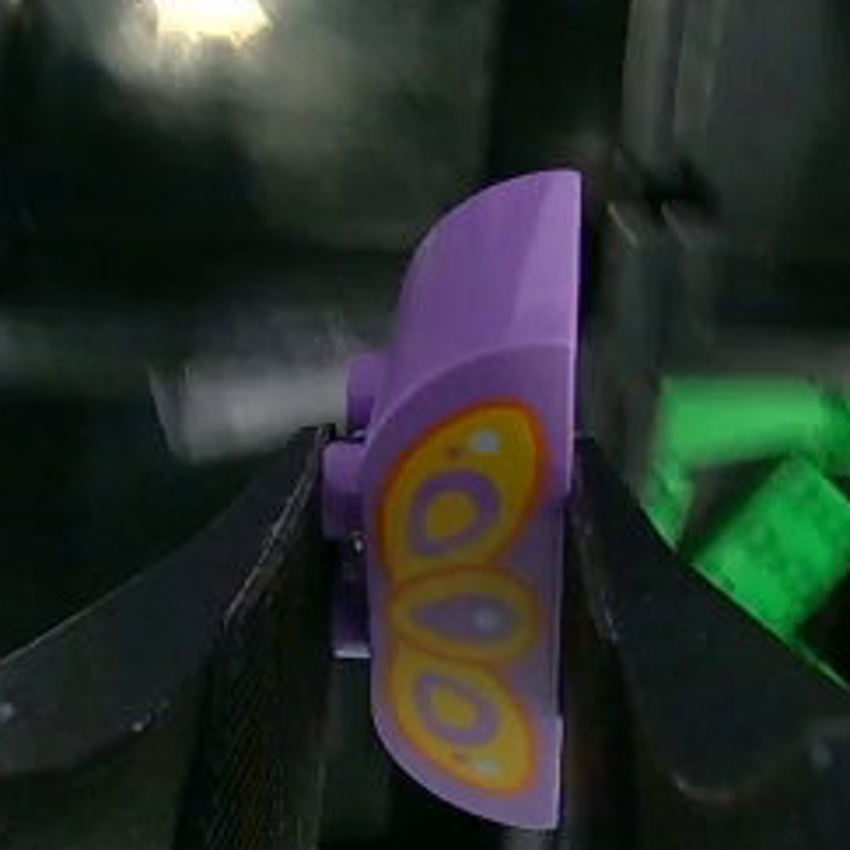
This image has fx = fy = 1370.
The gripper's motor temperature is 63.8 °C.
Question: Camera-to-purple curved lego located at (470, 599) range? (Unit: centimetres) Reply in plain English.
Answer: Close to 12.7 centimeters.

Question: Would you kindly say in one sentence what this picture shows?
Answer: A gripper is holding a purple, curved toy brick with a yellow and orange printed design in front of a dark, blurry background with green pieces on the right.

Question: How broad is the purple curved lego located at (470, 599)? (Unit: centimetres) Reply in plain English.
Answer: Around 2.0 centimeters across.

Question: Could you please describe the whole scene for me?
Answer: Two dark gripper jaws hold a purple, curved toy brick with studs on its left side and a yellow and orange pattern with purple rings printed on it. Bright green block-like pieces sit to the right, and a blurry greyish object is on the left. The background is dark and blurry, with a bright light near the top left.

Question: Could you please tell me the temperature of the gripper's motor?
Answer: It is 63.8 °C.

